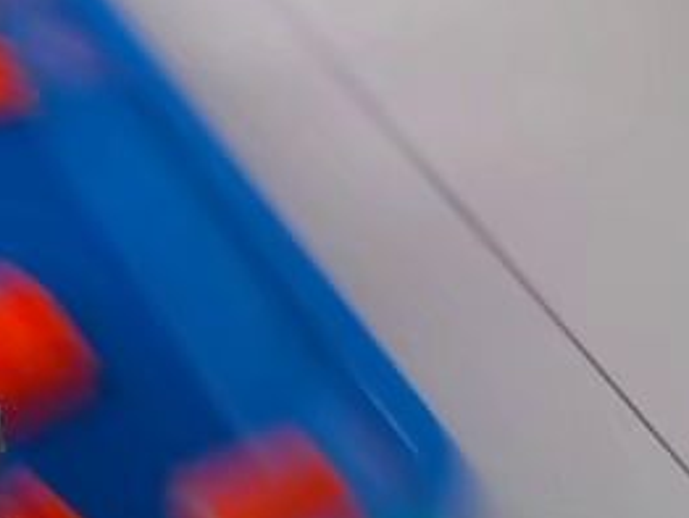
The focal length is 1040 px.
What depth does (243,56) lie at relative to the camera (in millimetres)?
380

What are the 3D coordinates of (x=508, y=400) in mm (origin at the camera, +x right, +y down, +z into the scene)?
(45, 39, 293)

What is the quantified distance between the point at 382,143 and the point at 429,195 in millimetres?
27

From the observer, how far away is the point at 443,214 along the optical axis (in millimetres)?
347

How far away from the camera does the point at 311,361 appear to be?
0.25m

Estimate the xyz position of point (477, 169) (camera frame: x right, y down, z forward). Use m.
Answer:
(0.044, -0.030, 0.368)

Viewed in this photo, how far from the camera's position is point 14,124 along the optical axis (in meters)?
0.33

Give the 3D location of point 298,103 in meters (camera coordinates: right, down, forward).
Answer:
(-0.017, -0.053, 0.369)

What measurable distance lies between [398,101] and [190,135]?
124 mm

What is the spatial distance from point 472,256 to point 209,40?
0.13 m

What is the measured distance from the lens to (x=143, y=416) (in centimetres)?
25.3

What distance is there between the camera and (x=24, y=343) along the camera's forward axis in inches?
10.17

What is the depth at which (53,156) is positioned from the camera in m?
0.32

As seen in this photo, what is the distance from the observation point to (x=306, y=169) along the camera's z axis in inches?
13.60

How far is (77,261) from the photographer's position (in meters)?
0.29
